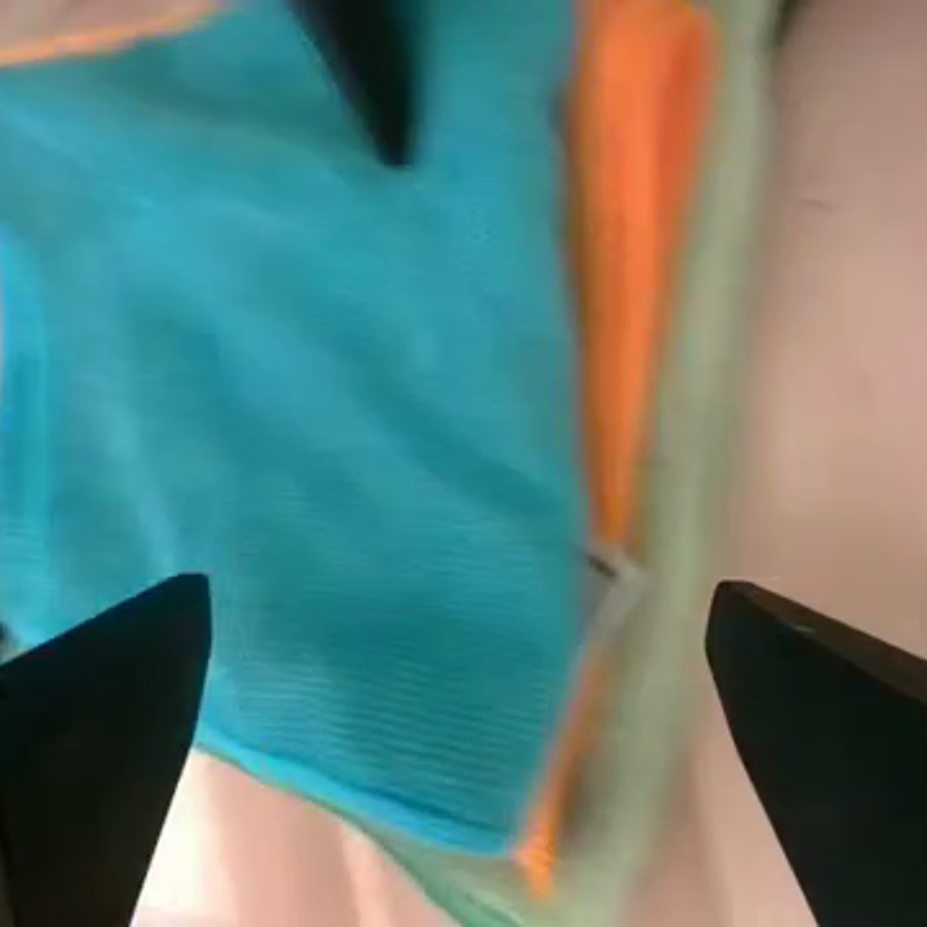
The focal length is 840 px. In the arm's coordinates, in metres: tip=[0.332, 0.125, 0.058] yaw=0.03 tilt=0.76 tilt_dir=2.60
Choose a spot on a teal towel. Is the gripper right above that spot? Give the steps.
Teal towel: at (281, 387)
Spot straight below the gripper: (606, 589)
Gap right in the image: about -0.063 m
Gap up in the image: about 0.039 m
Image right, in the arm's axes = (cos(yaw), sin(yaw)) = (cos(0.03), sin(0.03)) = (1.000, 0.030)
Image up, in the arm's axes = (-sin(yaw), cos(yaw)) = (-0.030, 1.000)
Move = gap right * image right + gap up * image up = -0.063 * (1.000, 0.030) + 0.039 * (-0.030, 1.000) = (-0.064, 0.037) m
Goal = tip + move = (0.332, 0.125) + (-0.064, 0.037) = (0.268, 0.162) m
Distance to move = sqrt((-0.064)^2 + 0.037^2) = 0.074 m
Lined up (within 0.02 m)? 0.074 >= 0.02, so no
